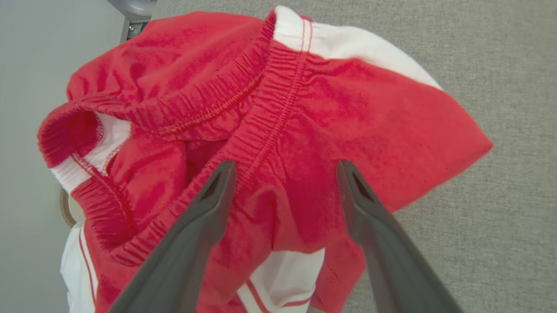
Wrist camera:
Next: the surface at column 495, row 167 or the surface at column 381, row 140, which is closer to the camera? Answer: the surface at column 381, row 140
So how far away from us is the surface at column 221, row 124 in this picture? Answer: 119 mm
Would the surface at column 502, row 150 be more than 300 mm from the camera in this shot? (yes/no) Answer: no
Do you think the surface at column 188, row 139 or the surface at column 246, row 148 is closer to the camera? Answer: the surface at column 246, row 148
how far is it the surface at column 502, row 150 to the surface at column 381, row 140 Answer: 116 mm
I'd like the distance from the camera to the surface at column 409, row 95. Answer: 111 mm
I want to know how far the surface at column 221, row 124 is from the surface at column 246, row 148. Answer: 22 mm
